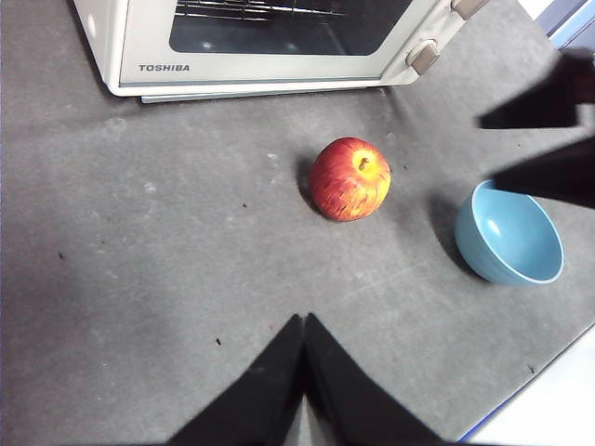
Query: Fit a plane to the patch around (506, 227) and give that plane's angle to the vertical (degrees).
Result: About 30°
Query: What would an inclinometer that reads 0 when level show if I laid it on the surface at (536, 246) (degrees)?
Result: About 71°
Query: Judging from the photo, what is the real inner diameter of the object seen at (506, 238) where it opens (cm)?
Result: About 11.0 cm
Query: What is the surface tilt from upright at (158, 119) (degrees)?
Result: About 90°
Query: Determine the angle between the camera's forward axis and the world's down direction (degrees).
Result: About 38°
